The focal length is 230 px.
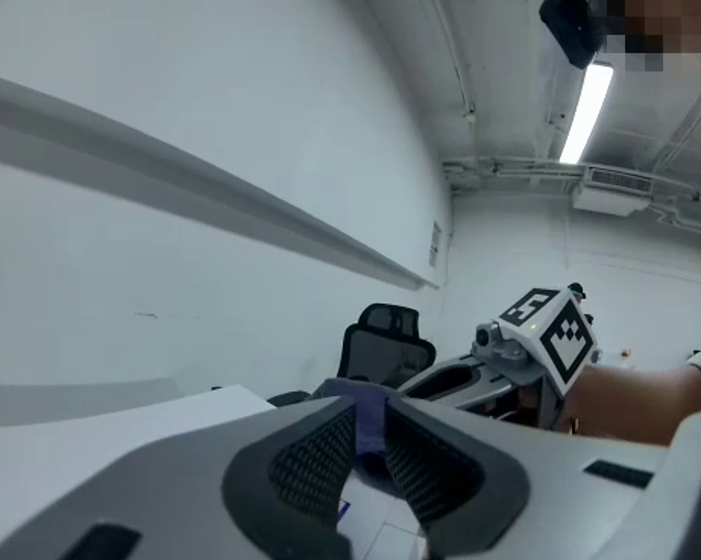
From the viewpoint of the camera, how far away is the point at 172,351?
69.3 cm

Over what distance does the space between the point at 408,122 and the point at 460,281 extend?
2.219m

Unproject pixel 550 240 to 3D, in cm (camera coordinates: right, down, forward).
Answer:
(271.9, -57.9, 248.3)

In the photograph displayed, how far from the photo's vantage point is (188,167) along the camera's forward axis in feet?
2.105

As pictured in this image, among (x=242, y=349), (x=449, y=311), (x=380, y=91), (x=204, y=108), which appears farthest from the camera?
(x=449, y=311)

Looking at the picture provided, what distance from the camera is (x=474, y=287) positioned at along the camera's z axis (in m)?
2.949

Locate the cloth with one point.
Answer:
(361, 408)

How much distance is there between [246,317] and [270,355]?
246mm

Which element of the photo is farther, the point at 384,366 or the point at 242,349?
the point at 384,366

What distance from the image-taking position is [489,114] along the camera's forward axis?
5.987 ft

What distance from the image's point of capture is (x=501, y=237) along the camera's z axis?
284.2 cm

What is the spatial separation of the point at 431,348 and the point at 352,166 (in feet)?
3.367

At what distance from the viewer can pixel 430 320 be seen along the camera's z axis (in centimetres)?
298.7

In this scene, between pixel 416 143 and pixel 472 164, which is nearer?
pixel 416 143

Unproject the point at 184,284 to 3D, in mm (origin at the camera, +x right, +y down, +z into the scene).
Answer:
(-583, 11, 723)

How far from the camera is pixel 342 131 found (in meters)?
1.070

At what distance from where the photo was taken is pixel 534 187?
258.8 centimetres

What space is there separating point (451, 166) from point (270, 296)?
2761 millimetres
